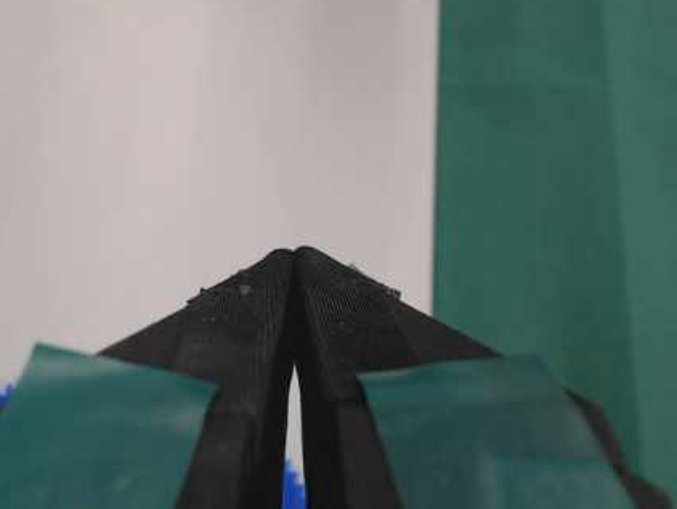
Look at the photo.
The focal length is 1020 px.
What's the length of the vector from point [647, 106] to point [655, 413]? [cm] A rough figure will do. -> About 15 centimetres.
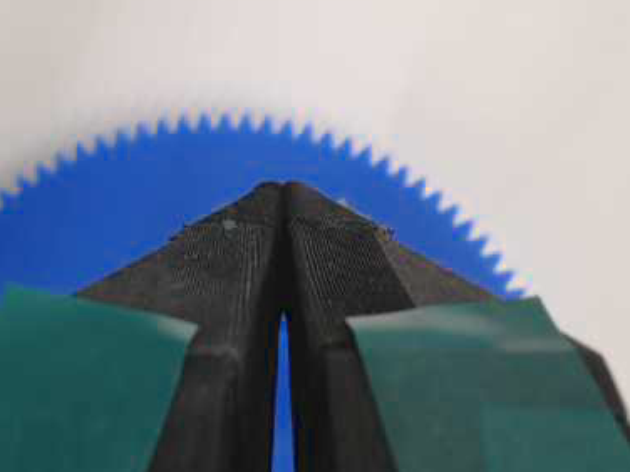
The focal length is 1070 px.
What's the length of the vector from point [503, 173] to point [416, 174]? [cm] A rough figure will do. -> About 2 centimetres.
